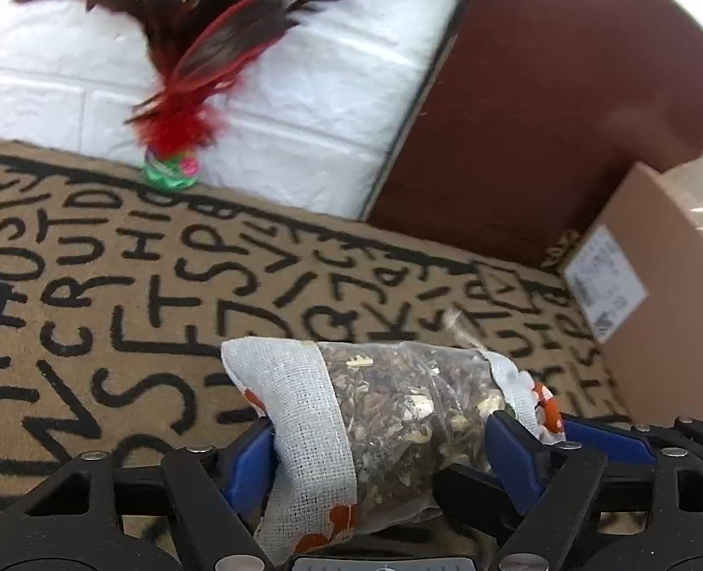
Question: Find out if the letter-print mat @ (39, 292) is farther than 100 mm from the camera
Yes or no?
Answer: yes

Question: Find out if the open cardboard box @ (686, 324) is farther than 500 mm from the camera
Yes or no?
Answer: no

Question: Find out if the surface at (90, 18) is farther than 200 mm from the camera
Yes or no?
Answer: yes

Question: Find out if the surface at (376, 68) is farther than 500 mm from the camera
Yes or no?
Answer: no

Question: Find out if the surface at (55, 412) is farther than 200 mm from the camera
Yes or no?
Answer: no

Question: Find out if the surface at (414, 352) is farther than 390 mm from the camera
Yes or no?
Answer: no

